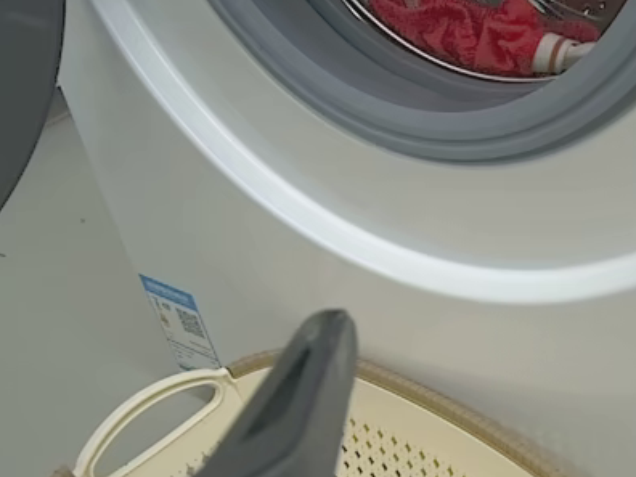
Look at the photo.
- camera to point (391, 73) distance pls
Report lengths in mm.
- Depth: 431 millimetres.
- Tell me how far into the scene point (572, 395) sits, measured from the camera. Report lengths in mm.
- Looks like 398 millimetres.
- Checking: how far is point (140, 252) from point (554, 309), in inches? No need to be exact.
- 13 inches
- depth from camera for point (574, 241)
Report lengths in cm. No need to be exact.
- Approximately 37 centimetres.
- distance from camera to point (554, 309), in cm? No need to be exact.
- About 37 centimetres.
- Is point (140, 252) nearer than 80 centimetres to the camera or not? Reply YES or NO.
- YES
